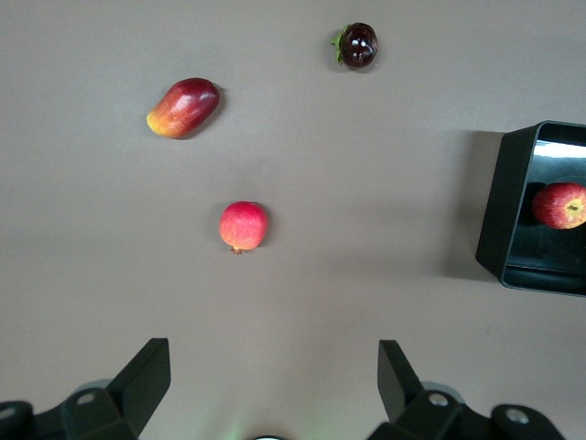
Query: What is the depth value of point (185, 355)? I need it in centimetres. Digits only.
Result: 67.1
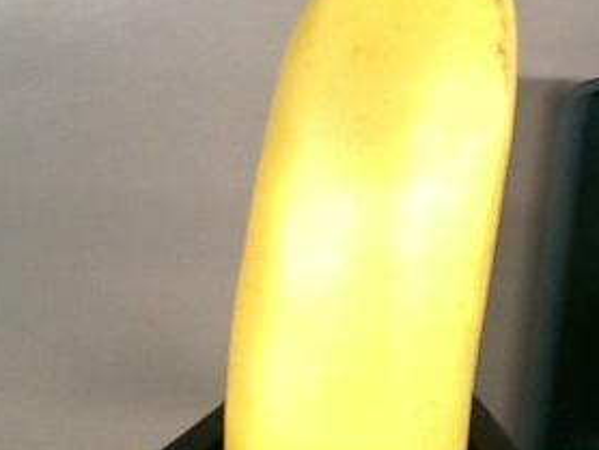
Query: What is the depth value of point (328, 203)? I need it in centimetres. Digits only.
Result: 11.2
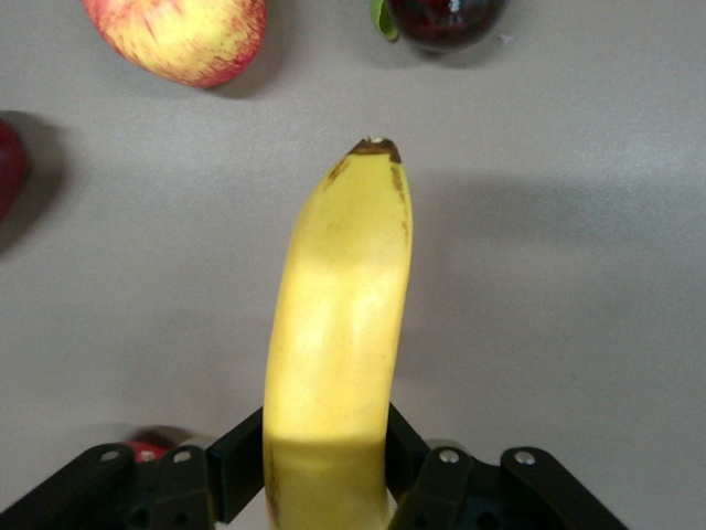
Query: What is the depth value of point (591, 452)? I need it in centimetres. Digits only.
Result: 25.6
